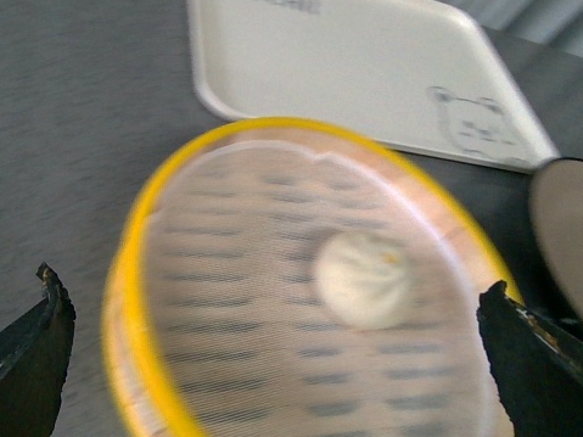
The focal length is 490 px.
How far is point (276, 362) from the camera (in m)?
0.245
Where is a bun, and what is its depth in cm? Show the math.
Location: (363, 279)
Opposite edges: (318, 256), (405, 304)
Span in pixels = √((405 - 318)² + (304 - 256)²) = 99 px
Actual span ≈ 5.3 cm
Distance = focal length · actual span / span in pixels = 490 · 5.3 / 99 = 26.2 cm
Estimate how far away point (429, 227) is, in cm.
31.7
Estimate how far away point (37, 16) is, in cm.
38.3
